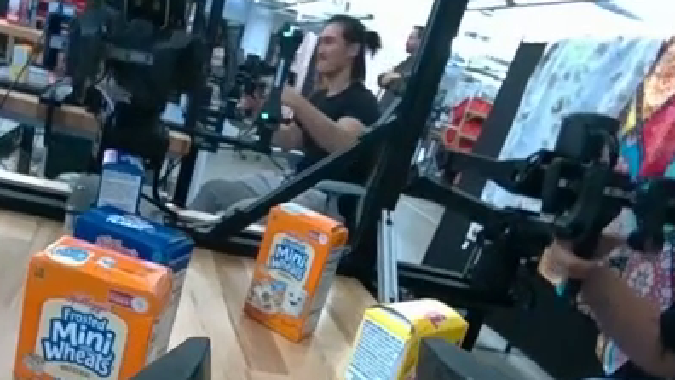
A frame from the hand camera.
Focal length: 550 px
[INFO] the orange box at pixel <304, 244> overall length: 13.2 cm
[INFO] the blue cereal box at pixel <118, 230> observed depth: 37.4 cm
[INFO] breadth of the orange box at pixel <304, 244>: 8.0 cm
